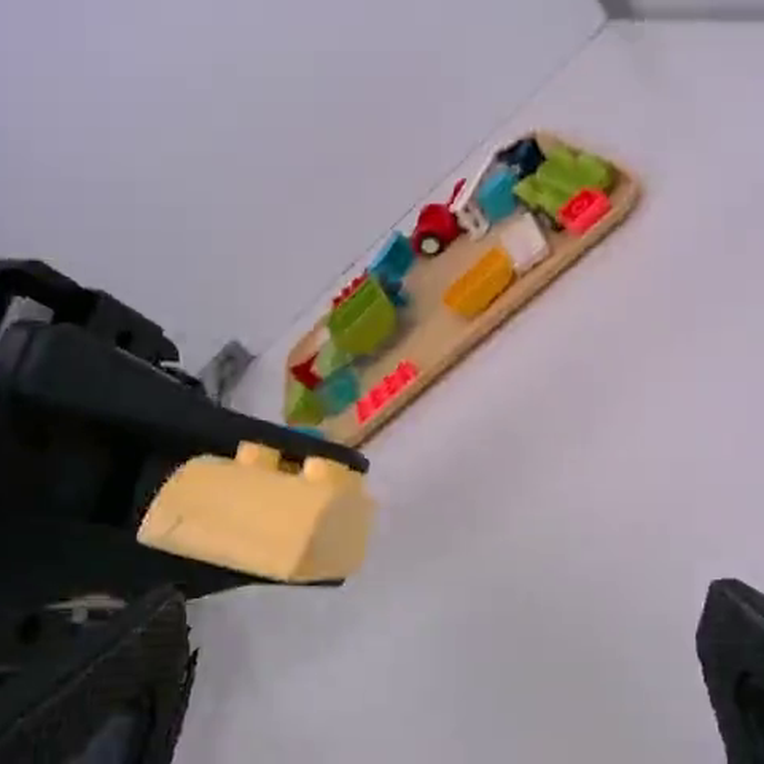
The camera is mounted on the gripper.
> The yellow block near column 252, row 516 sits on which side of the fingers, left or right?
left
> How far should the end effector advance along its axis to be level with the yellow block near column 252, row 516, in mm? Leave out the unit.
22
